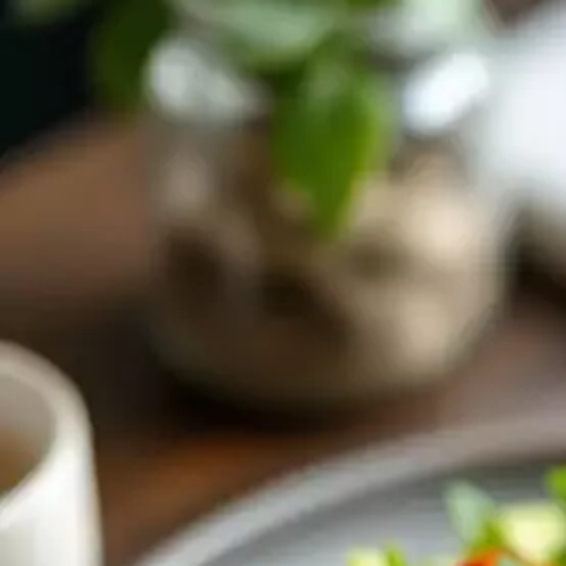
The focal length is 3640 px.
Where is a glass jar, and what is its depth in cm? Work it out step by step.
Pixel: (299, 272)
Endpoints: (160, 348), (491, 84)
Size in pixels = sqrt((491 - 160)**2 + (348 - 84)**2) = 423 px
Real size ~ 8.1 cm
Distance = focal length * real size / size in pixels = 3640 * 8.1 / 423 = 69.7 cm
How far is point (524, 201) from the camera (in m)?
0.75
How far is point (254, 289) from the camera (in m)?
0.69
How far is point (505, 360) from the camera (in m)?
0.74
